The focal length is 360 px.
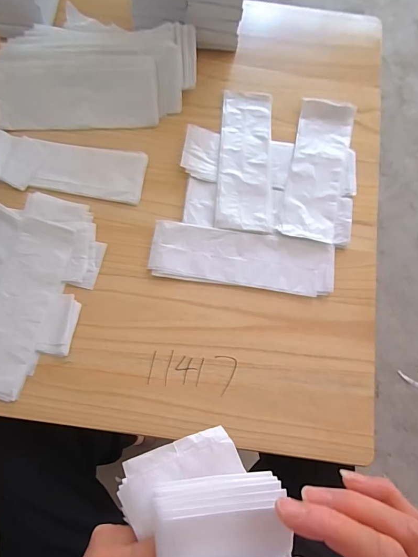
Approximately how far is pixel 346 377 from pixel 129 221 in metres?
0.38

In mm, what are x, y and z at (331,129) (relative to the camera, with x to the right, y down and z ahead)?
(186, -221, 651)

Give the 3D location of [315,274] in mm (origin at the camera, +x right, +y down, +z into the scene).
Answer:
(150, 1, 555)

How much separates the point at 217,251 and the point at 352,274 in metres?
0.20

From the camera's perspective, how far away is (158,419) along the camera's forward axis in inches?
17.80

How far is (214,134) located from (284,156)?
114mm

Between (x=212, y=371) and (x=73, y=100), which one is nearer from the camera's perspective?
(x=212, y=371)

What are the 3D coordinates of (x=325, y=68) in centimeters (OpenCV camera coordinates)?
(18.3, -33.1, 69.9)

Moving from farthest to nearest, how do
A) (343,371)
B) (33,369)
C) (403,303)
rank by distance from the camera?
(403,303)
(343,371)
(33,369)

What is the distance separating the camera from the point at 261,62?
68.2 centimetres

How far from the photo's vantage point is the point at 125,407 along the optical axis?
0.45 metres

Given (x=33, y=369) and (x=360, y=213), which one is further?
(x=360, y=213)

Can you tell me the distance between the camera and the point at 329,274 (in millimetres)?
556

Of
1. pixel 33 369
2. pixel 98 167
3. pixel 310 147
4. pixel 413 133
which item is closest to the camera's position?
pixel 33 369

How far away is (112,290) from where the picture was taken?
0.52 m

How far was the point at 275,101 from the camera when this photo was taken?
657mm

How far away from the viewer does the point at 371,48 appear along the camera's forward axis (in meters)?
0.72

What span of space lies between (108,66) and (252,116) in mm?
227

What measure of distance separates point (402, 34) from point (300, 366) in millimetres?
1310

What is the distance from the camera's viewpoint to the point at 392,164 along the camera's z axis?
1236 millimetres

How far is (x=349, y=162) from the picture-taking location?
0.63 m

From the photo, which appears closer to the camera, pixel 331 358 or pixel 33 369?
pixel 33 369

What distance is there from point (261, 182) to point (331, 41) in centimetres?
29.3
